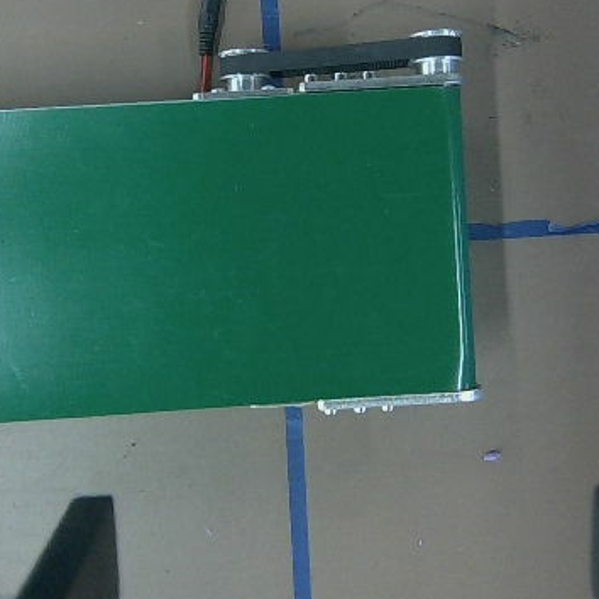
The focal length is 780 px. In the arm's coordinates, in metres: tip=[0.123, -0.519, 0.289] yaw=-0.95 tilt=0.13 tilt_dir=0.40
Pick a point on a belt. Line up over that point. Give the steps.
Belt: pixel (85, 251)
Where the gripper would land: (303, 352)
Offset right in the picture ≈ -0.106 m
Offset up in the picture ≈ 0.051 m
Picture right, in the arm's axes = (cos(yaw), sin(yaw)) = (cos(-0.95), sin(-0.95)) = (0.582, -0.813)
Picture up, in the arm's axes = (-sin(yaw), cos(yaw)) = (0.813, 0.582)
Move = offset right × picture right + offset up × picture up = -0.106 × (0.582, -0.813) + 0.051 × (0.813, 0.582) = (-0.020, 0.116) m
Target = tip + move = (0.123, -0.519) + (-0.020, 0.116) = (0.103, -0.403) m
Distance to move = √((-0.020)² + 0.116²) = 0.118 m
Lined up already (within 0.02 m)? 0.118 ≥ 0.02, so no
